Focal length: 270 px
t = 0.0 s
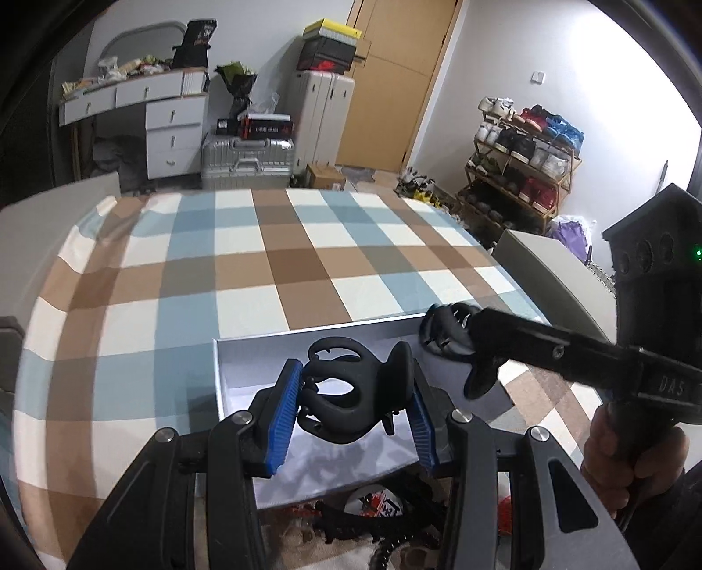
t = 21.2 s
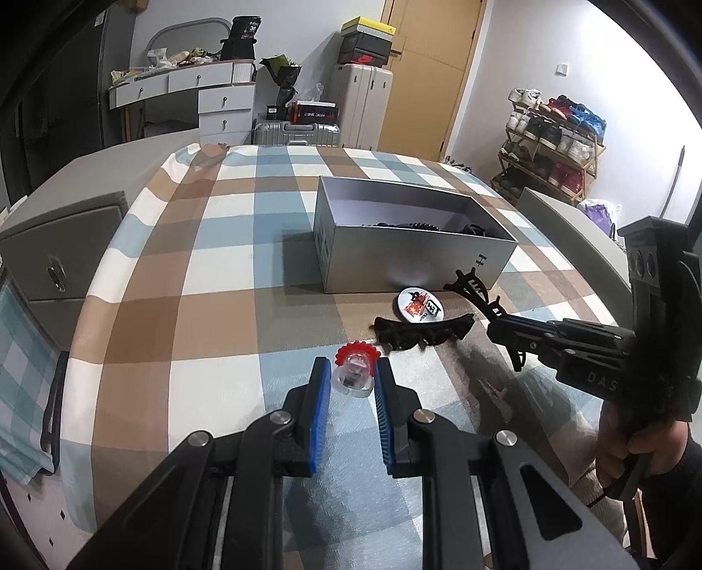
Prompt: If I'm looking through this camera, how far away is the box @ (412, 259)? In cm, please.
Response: 21.2 cm

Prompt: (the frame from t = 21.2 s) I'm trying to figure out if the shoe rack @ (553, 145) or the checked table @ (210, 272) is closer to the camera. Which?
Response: the checked table

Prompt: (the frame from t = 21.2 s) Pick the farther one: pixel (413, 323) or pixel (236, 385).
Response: pixel (413, 323)

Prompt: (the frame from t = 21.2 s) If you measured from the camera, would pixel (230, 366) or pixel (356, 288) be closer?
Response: pixel (230, 366)

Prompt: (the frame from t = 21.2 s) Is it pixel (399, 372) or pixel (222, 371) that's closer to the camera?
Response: pixel (222, 371)

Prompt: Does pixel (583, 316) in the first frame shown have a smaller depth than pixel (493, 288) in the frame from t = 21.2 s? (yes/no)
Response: no

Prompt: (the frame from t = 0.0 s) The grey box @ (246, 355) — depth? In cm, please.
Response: 16.1 cm

